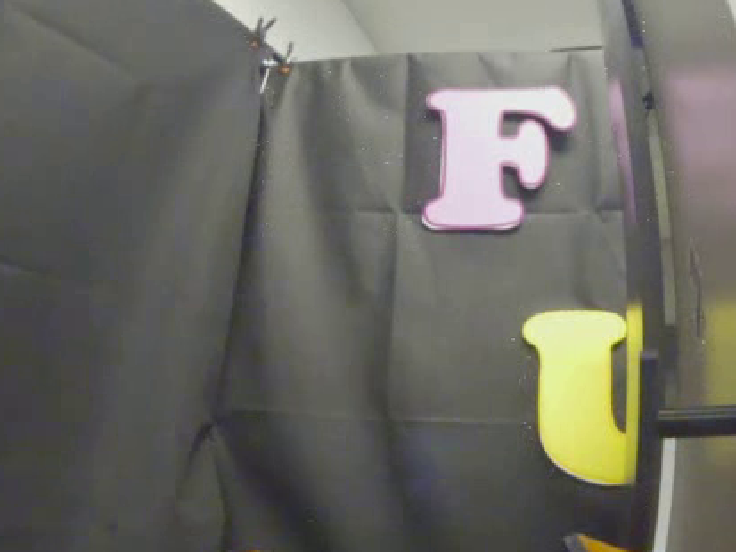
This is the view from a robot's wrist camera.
> Distance from camera to the spot at pixel (501, 84): does it exceed 400 mm?
yep
> I'd like to know which is nearer the camera: the spot at pixel (168, 189) or the spot at pixel (20, 209).
the spot at pixel (20, 209)
> camera to the spot at pixel (106, 170) distance pls
about 767 mm
